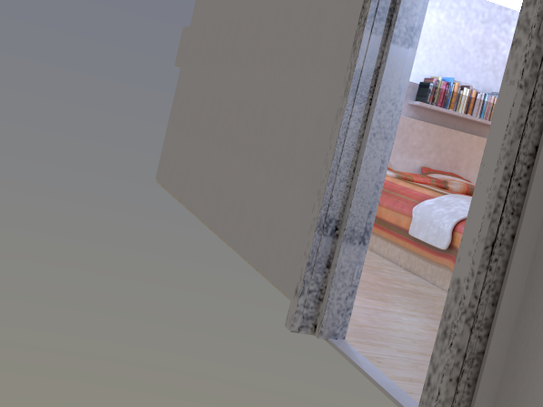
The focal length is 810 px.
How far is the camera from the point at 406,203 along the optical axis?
489 cm

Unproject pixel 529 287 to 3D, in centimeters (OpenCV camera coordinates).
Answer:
(60, 19, 182)

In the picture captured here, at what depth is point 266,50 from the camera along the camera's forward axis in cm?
428

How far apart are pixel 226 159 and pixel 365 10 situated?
210cm

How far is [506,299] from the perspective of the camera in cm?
183

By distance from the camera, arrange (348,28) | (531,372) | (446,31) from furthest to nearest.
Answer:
1. (446,31)
2. (348,28)
3. (531,372)

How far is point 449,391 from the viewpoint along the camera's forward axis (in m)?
1.86

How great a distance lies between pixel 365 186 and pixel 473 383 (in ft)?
3.06

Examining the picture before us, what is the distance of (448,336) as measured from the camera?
5.88 feet

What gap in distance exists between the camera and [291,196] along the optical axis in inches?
137

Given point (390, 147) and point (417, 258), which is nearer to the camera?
point (390, 147)

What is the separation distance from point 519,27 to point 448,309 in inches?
25.7

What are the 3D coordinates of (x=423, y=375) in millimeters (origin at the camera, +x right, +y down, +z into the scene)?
(478, 542, 2511)

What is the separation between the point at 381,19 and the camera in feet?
8.59

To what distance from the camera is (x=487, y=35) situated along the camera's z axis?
726cm

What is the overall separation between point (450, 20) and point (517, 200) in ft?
18.5

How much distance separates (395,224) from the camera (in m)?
4.91

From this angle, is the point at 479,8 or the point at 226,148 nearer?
the point at 226,148

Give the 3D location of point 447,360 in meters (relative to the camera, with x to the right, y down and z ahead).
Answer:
(0.39, 0.35, 1.78)

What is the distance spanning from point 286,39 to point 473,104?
356 cm

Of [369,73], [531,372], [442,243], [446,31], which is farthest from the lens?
[446,31]

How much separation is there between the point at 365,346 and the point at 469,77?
16.6 feet
